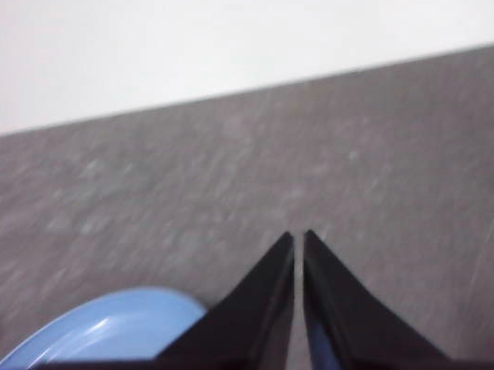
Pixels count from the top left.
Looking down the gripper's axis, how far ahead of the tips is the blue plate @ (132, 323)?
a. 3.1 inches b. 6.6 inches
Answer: b. 6.6 inches
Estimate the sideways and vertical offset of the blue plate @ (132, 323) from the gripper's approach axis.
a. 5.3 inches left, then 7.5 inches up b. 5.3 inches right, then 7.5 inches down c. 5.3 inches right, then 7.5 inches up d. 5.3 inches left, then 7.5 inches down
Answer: d. 5.3 inches left, then 7.5 inches down
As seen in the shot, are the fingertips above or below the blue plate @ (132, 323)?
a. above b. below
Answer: a. above
